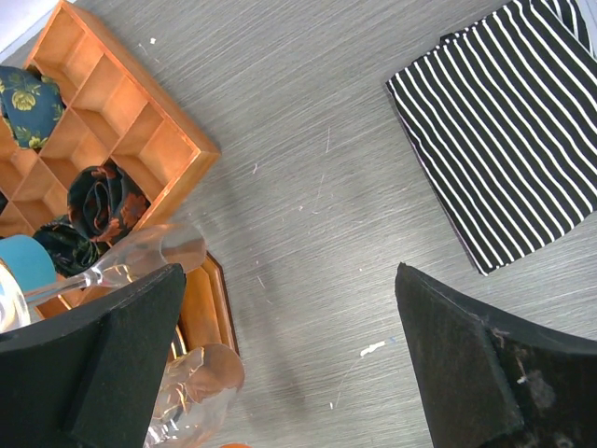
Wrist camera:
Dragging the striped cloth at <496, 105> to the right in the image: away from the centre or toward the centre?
Away from the centre.
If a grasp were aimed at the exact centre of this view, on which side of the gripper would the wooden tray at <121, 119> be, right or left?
Left.
